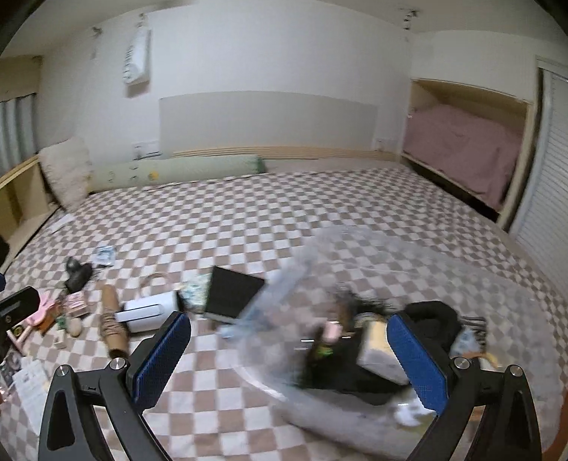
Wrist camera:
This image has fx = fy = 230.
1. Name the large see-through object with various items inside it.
A clear plastic bin
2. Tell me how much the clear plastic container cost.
Can't tell from a photo
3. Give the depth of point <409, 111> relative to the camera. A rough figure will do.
Approx. 45 in
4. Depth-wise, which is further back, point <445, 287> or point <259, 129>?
Point <259, 129>
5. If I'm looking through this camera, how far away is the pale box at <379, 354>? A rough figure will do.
Approx. 7 in
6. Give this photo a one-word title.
Clutter
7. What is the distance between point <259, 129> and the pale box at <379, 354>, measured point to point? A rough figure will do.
Approx. 44 in
